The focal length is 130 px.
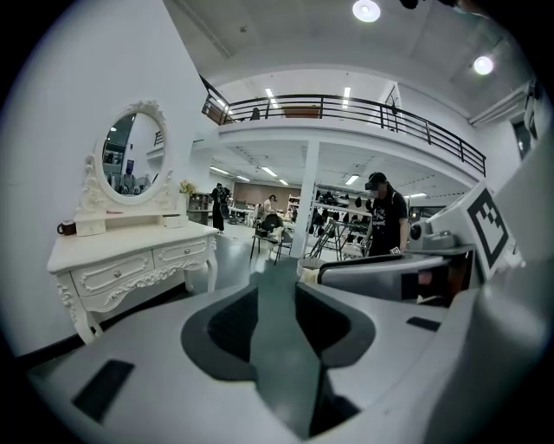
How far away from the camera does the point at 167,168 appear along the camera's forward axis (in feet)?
2.57

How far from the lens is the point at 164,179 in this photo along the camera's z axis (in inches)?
30.96

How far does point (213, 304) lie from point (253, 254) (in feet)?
8.44

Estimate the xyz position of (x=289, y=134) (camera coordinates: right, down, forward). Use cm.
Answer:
(25.9, -178.8, 241.0)

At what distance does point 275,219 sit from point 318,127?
202.4 centimetres

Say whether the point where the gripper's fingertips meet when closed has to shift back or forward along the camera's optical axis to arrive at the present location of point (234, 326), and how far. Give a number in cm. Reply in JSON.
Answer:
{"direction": "back", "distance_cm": 3.3}

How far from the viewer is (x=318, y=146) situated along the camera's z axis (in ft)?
7.51

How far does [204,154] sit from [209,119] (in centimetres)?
169.9

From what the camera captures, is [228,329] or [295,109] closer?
[228,329]

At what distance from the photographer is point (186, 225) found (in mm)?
868

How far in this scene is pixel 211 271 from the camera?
3.147 ft

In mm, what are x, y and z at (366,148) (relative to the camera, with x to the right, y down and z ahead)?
(1711, -1384, 2017)

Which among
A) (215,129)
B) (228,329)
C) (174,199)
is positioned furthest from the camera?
(215,129)

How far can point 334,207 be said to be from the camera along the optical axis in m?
2.42

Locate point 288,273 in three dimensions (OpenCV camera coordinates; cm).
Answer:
(18.0, 81.3, 192.8)

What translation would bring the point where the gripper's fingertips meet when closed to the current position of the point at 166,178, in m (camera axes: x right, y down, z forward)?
(-0.856, -0.383, 0.690)

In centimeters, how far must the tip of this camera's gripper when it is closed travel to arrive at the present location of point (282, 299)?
143.7

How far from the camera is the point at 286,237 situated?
2.40 metres

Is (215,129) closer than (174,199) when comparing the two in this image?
No

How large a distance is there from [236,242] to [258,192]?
8.471 ft

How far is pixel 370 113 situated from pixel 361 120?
339mm

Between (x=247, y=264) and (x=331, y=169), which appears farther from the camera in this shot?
(x=331, y=169)

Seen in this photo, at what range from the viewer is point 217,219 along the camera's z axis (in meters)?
3.87

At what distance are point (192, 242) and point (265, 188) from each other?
14.992 ft

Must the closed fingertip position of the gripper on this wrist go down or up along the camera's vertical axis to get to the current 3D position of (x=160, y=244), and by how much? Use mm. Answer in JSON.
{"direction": "down", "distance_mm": 66}

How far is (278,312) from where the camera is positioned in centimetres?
109.1

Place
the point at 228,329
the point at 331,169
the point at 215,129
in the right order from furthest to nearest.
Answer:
the point at 331,169 → the point at 215,129 → the point at 228,329
